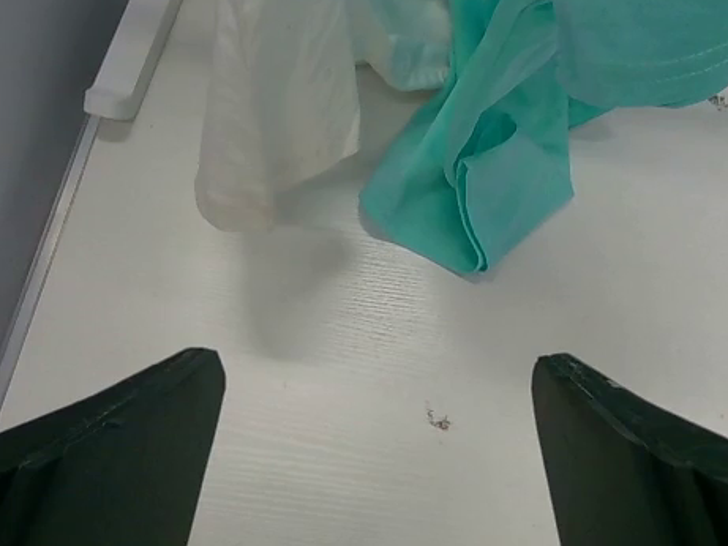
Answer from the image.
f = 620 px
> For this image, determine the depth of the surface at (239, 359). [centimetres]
41.8 centimetres
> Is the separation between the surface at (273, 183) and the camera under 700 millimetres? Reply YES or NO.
YES
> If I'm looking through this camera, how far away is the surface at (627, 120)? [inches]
19.0 inches
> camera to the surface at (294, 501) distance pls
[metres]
0.388 metres
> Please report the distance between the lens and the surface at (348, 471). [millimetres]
394 millimetres
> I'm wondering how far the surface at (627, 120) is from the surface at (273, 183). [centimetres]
31.9 centimetres
